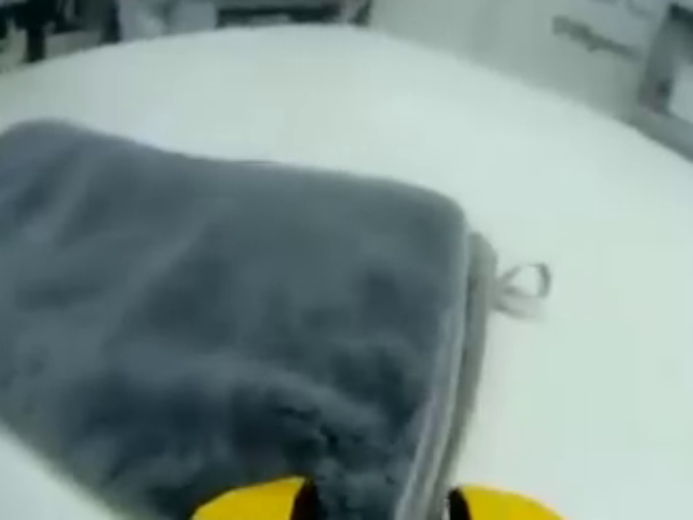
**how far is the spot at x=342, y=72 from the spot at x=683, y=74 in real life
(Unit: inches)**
71.8 inches

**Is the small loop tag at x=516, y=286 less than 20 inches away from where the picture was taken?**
yes

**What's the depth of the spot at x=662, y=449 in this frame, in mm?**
153 millimeters

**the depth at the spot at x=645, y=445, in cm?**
15.5 centimeters

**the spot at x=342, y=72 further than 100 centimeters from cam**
no

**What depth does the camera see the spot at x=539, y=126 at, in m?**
0.539 meters

